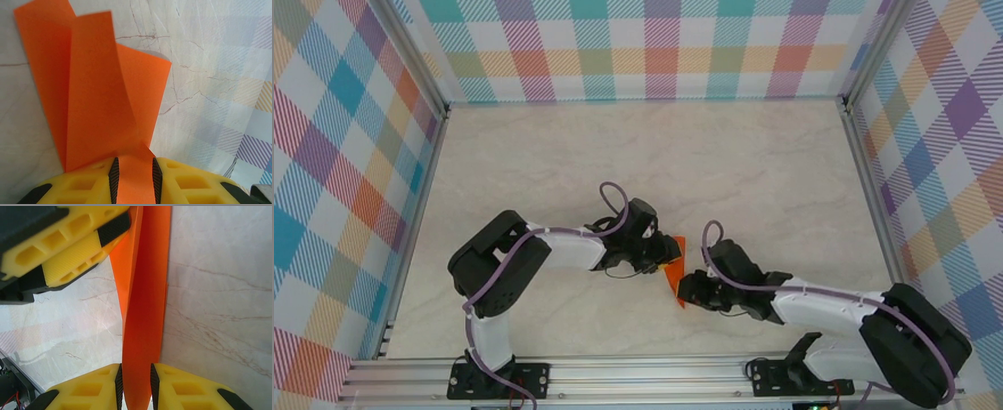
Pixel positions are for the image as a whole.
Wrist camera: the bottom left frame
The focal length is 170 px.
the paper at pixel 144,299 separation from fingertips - 42 mm
